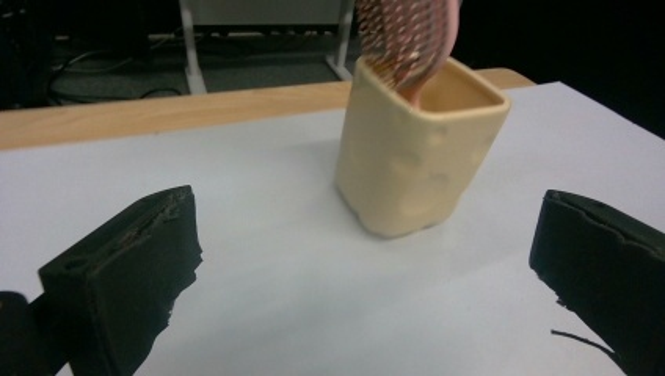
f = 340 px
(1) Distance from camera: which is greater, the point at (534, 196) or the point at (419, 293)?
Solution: The point at (534, 196) is further away.
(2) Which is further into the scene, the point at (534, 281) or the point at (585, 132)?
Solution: The point at (585, 132) is further.
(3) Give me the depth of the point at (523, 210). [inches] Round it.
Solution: It's roughly 12 inches from the lens.
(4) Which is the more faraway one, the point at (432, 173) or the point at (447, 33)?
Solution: The point at (432, 173), I'd say.
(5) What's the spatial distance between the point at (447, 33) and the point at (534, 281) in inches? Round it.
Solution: I'd say 8 inches.
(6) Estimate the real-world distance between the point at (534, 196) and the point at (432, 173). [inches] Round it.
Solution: Close to 7 inches.
